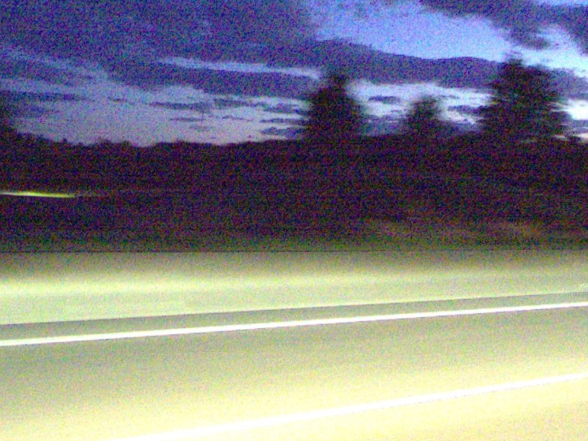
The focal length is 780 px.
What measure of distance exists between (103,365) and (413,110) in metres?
54.2

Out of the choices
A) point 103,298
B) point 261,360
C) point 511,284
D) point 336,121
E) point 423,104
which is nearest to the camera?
point 261,360

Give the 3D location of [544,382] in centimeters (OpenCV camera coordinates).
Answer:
(216, 136, 714)

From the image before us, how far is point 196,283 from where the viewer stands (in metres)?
10.7

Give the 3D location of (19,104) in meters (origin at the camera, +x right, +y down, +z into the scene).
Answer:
(-18.94, -7.70, 51.69)

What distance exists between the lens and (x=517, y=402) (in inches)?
250

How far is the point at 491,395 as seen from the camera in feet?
21.4

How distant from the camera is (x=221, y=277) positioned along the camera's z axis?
11.0m

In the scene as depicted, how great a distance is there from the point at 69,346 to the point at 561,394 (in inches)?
181

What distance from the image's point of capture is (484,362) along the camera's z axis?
8018 millimetres

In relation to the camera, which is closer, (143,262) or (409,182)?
(143,262)

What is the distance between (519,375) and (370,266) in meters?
5.52

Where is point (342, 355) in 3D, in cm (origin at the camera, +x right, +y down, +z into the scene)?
(47, 131, 803)

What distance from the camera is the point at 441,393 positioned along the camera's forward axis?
6.49 m

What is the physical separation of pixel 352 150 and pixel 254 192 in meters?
11.3

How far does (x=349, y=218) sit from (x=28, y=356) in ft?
111

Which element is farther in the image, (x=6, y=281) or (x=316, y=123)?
(x=316, y=123)

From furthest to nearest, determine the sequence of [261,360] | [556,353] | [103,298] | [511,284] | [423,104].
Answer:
[423,104] > [511,284] > [103,298] > [556,353] > [261,360]

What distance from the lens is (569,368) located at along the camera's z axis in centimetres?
779

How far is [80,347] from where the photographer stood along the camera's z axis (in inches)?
307

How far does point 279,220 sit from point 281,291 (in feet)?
85.6

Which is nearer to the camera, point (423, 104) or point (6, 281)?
point (6, 281)

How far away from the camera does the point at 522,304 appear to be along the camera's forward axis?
13.0 meters
